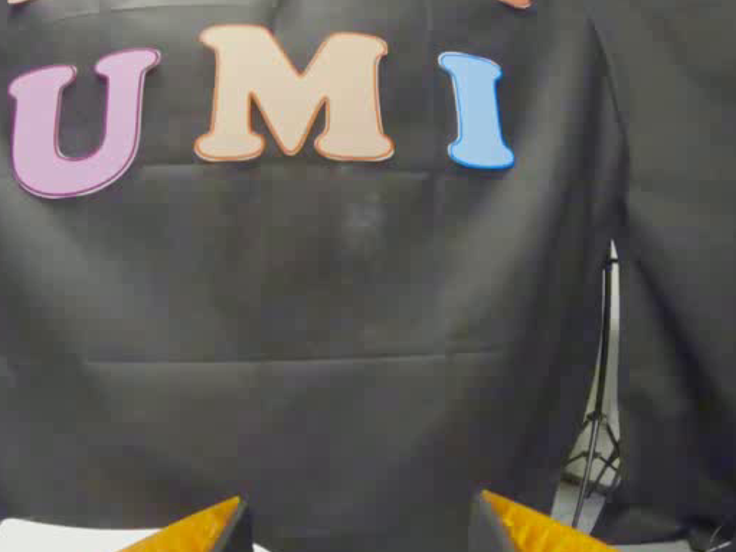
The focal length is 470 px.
Along the camera's viewing axis, point <321, 326> is 87.4 centimeters out.
The Euclidean distance from point <321, 326> to point <209, 365> measures 22.6 centimeters.
Point <501, 95> sits 100.0 centimeters from the camera.
Point <601, 299> is at a depth of 112.2 centimeters.
In camera coordinates, point <281, 363> has a depth of 85.2 centimeters.
The camera is separated from point <64, 276> by 74.6 centimeters.
